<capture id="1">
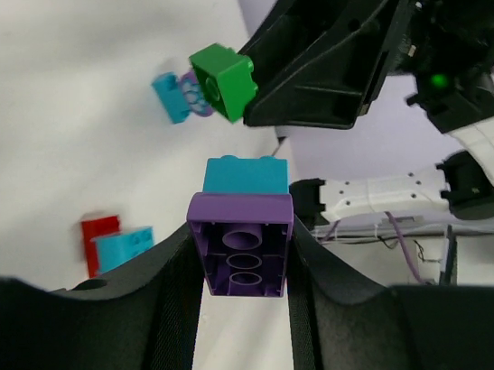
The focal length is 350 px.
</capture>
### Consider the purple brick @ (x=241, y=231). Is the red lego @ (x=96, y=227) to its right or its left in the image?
left

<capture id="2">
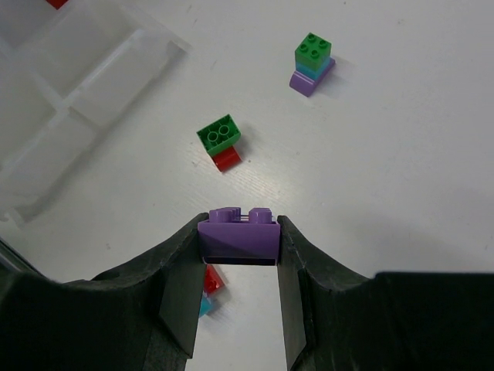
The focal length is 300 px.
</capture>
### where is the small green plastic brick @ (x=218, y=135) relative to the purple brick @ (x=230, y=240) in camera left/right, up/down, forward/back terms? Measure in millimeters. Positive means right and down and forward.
[-33, -81, 253]

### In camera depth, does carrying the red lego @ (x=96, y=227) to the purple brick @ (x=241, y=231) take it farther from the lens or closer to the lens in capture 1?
closer

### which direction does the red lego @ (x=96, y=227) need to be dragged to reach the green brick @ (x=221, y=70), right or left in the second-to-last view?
right

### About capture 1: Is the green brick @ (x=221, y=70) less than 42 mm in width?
yes

